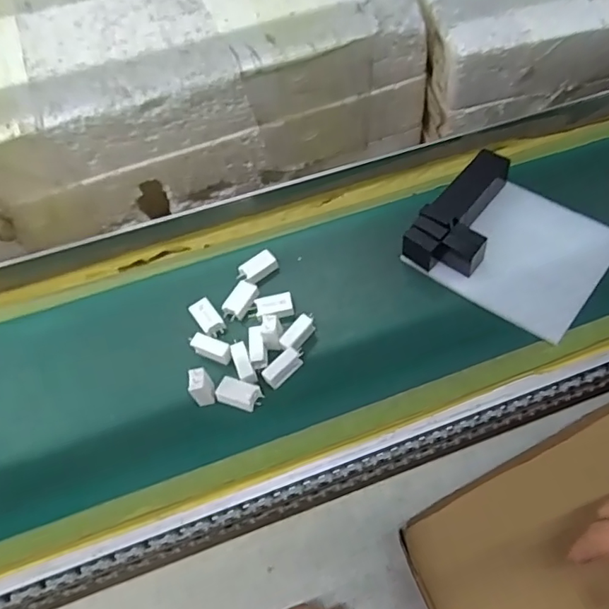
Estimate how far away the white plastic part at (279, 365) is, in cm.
33.2
